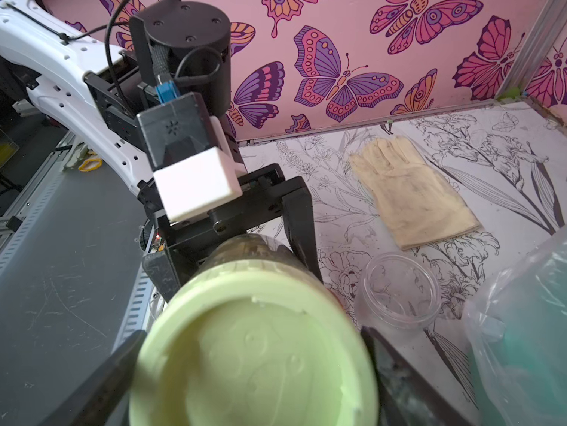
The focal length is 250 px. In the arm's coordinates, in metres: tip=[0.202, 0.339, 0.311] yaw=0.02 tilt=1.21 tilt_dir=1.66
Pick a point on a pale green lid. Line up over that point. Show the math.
Pale green lid: pixel (253, 356)
Where the gripper would land: (254, 345)
Offset right in the picture ≈ 0.003 m
Offset up in the picture ≈ -0.007 m
Picture right, in the arm's axes = (cos(yaw), sin(yaw)) = (cos(0.02), sin(0.02)) = (1.000, 0.020)
Picture up, in the arm's axes = (-sin(yaw), cos(yaw)) = (-0.020, 1.000)
Move = offset right · picture right + offset up · picture up = 0.003 · (1.000, 0.020) + (-0.007) · (-0.020, 1.000) = (0.003, -0.007) m
Target = tip + move = (0.202, 0.339) + (0.003, -0.007) = (0.205, 0.332) m
Length of the move = √(0.003² + (-0.007)²) = 0.008 m
Lined up already (within 0.02 m)? 0.008 < 0.02, so yes
